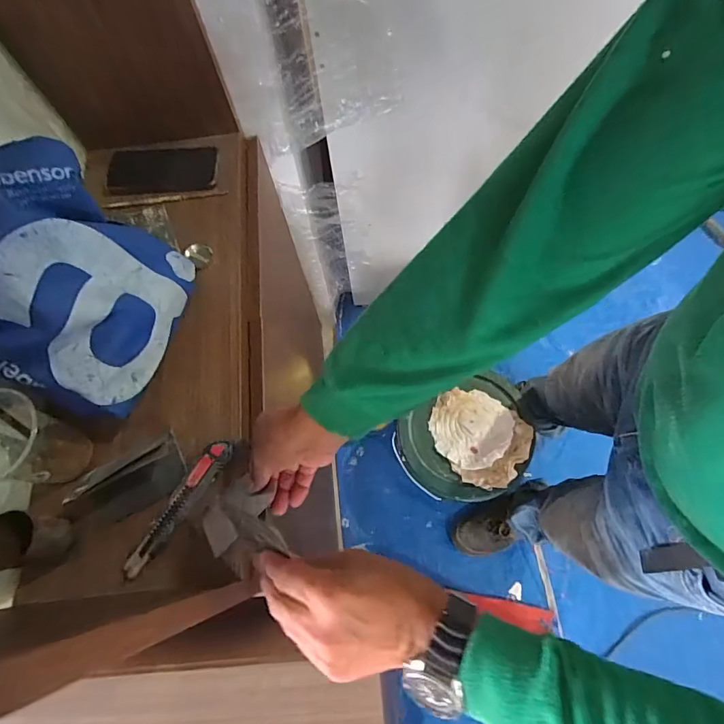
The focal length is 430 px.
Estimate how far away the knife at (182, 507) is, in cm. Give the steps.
Edge pixels: (227, 441), (125, 580)
Real span parallel to the image plane ≈ 19.6 cm
Span in the image = sqrt((227 - 125)^2 + (580 - 441)^2) = 172 px
Depth = focal length * real span / span in the image = 430 * 19.6 / 172 = 49.0 cm
